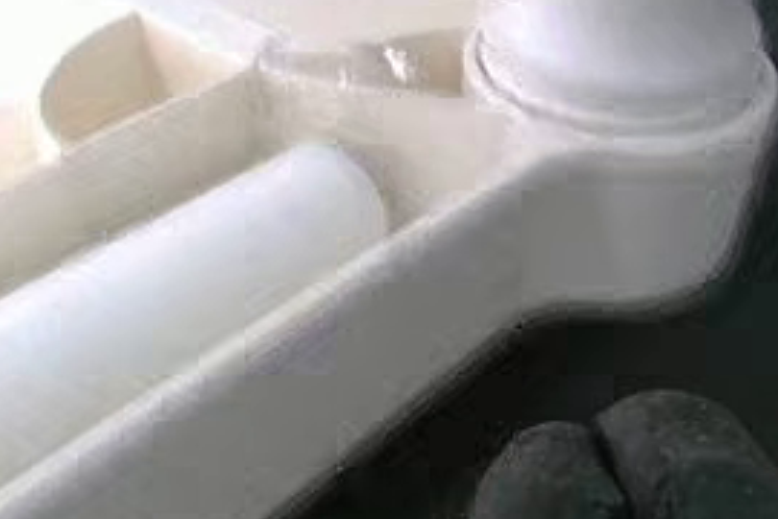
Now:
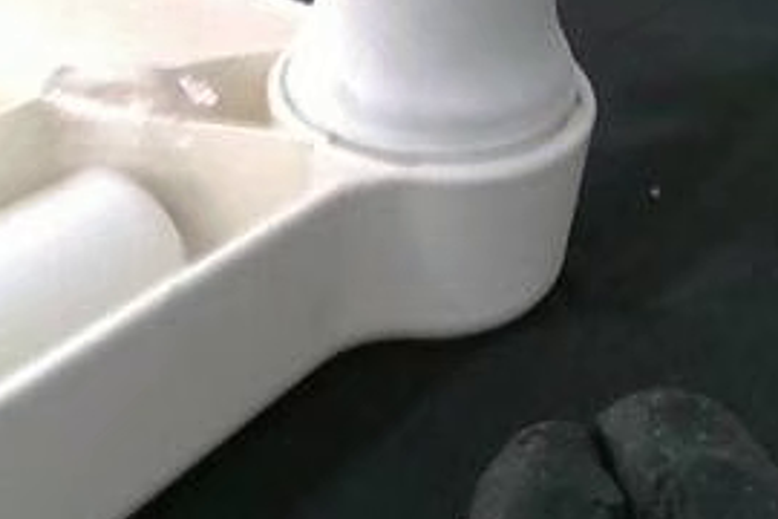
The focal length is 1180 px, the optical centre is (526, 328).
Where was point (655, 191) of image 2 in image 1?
hidden
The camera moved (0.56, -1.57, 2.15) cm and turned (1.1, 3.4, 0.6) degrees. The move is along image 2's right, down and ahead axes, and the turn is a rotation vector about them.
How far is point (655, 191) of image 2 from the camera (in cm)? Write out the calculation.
Match in image 1: hidden, so can't triangulate
Estimated depth ≈ 28.2 cm
